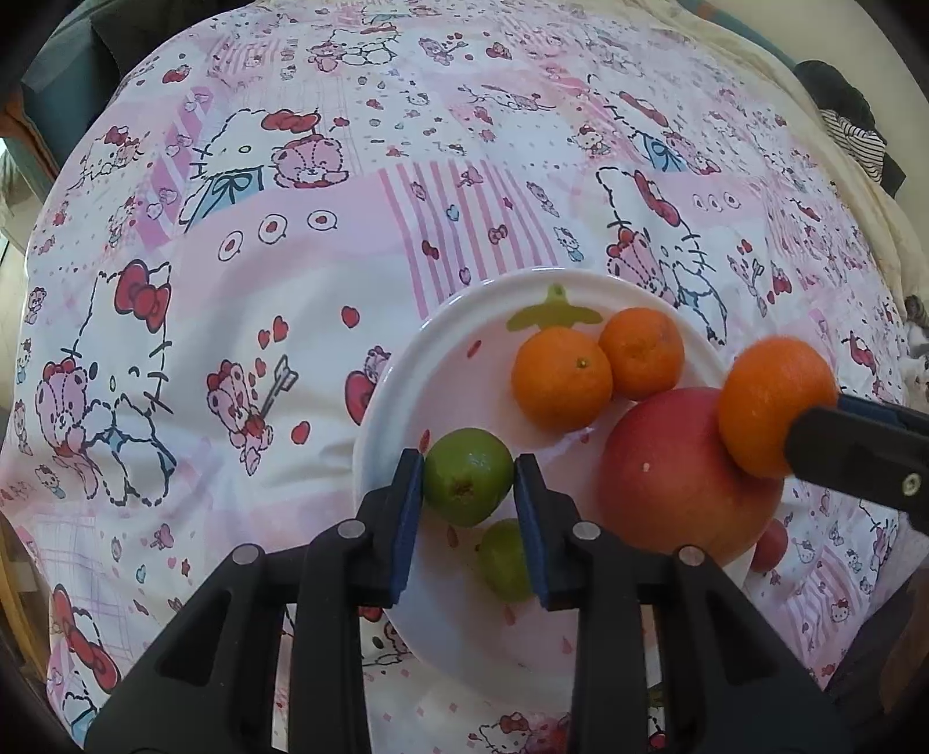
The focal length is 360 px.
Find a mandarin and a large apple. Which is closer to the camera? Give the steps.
Mandarin: pixel (559, 378), depth ≈ 13.3 cm
Large apple: pixel (672, 488), depth ≈ 9.9 cm
Compare the depths: 9.9 < 13.3
Closer: large apple
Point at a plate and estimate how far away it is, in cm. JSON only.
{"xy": [450, 380], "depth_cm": 14.7}
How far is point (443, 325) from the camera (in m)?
0.14
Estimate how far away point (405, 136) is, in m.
0.19
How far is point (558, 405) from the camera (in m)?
0.14
